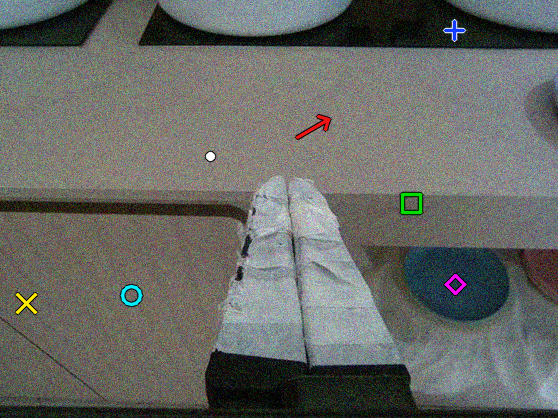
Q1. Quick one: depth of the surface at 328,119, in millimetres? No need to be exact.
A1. About 406 mm

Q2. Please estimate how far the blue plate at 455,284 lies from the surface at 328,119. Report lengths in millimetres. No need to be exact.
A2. About 498 mm

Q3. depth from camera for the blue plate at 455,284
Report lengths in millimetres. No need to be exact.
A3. About 739 mm

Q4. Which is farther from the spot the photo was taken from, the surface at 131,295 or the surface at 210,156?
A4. The surface at 131,295

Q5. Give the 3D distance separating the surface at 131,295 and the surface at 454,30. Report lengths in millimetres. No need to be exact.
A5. About 572 mm

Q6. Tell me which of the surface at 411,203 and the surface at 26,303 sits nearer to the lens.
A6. The surface at 411,203

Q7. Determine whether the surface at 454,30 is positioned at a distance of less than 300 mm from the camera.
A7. No

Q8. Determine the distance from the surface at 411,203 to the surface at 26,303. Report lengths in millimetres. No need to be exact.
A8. About 522 mm

